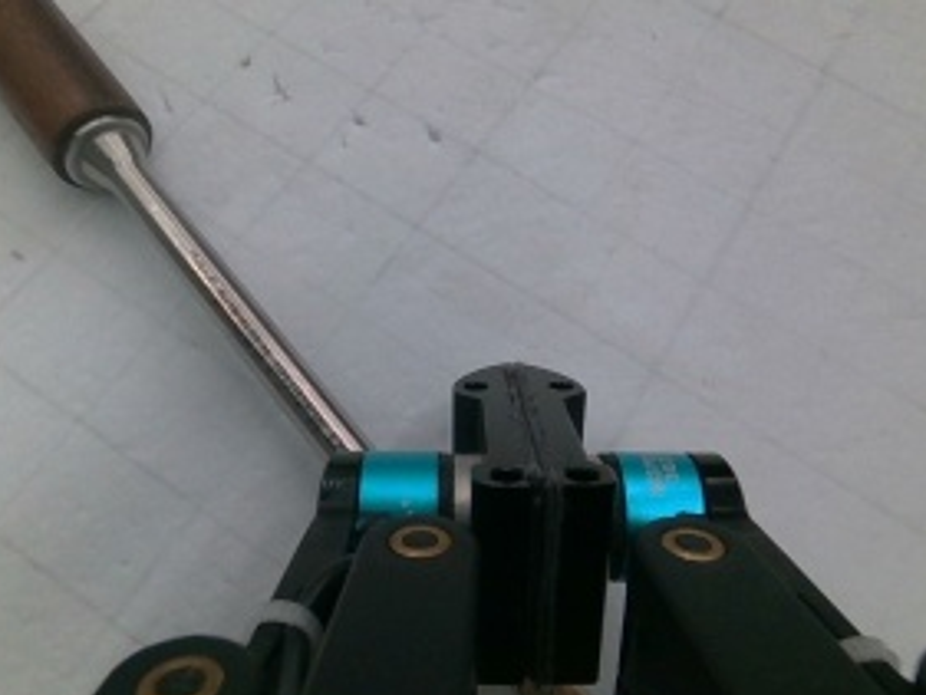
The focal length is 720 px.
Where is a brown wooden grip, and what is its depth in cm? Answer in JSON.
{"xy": [60, 90], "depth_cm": 11.5}
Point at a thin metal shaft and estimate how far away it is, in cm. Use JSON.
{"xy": [110, 156], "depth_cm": 11.6}
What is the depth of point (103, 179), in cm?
11.8
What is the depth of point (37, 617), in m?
0.100
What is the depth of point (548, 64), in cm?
14.1
